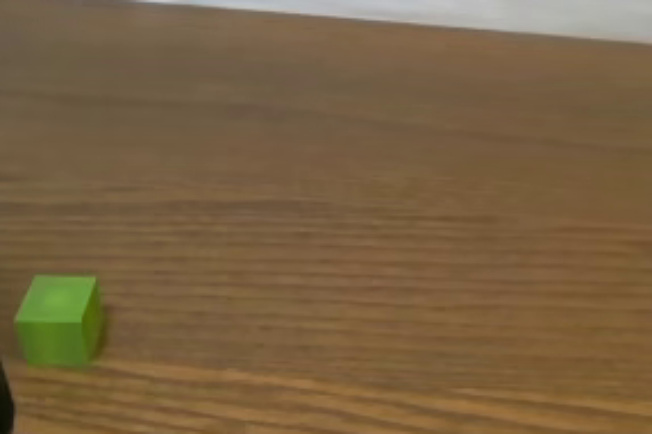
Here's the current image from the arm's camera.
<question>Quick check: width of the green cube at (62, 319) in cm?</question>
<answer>about 3.3 cm</answer>
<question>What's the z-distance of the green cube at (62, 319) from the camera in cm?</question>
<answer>about 29.9 cm</answer>
